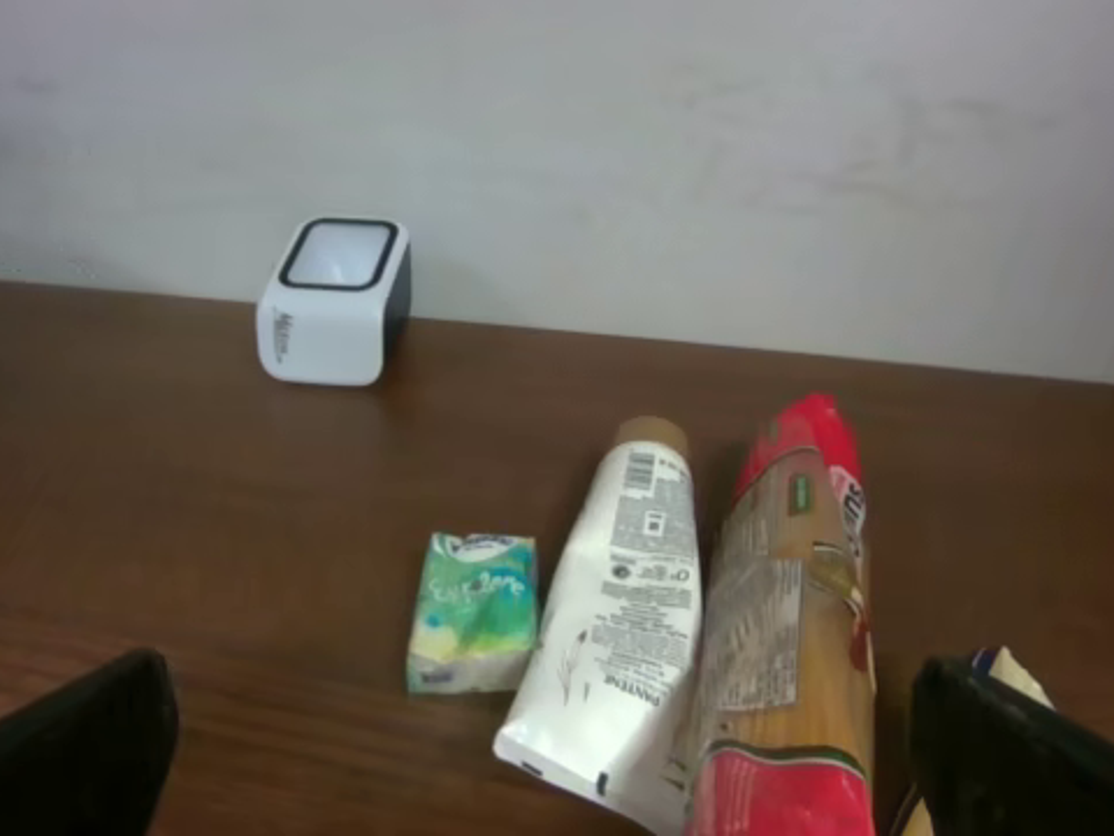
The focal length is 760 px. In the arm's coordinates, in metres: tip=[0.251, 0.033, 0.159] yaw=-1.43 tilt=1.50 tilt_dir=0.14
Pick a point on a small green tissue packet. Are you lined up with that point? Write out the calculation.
Small green tissue packet: at (476, 600)
Going straight down, the gripper lands: below the picture
Gap right in the picture ≈ -0.025 m
Gap up in the picture ≈ 0.167 m
Picture right, in the arm's axes = (cos(yaw), sin(yaw)) = (cos(-1.43), sin(-1.43)) = (0.140, -0.990)
Picture up, in the arm's axes = (-sin(yaw), cos(yaw)) = (0.990, 0.140)
Move = gap right * picture right + gap up * picture up = -0.025 * (0.140, -0.990) + 0.167 * (0.990, 0.140) = (0.162, 0.048) m
Goal = tip + move = (0.251, 0.033) + (0.162, 0.048) = (0.413, 0.081) m
Length of the move = sqrt(0.162^2 + 0.048^2) = 0.169 m
Lined up (within 0.02 m)? 0.169 >= 0.02, so no
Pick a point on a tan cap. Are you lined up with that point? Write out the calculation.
Tan cap: at (646, 428)
Going straight down, the gripper lands: below the picture
Gap right in the picture ≈ 0.055 m
Gap up in the picture ≈ 0.277 m
Picture right, in the arm's axes = (cos(yaw), sin(yaw)) = (cos(-1.43), sin(-1.43)) = (0.140, -0.990)
Picture up, in the arm's axes = (-sin(yaw), cos(yaw)) = (0.990, 0.140)
Move = gap right * picture right + gap up * picture up = 0.055 * (0.140, -0.990) + 0.277 * (0.990, 0.140) = (0.282, -0.016) m
Goal = tip + move = (0.251, 0.033) + (0.282, -0.016) = (0.533, 0.017) m
Length of the move = sqrt(0.282^2 + (-0.016)^2) = 0.282 m
Lined up (within 0.02 m)? 0.282 >= 0.02, so no
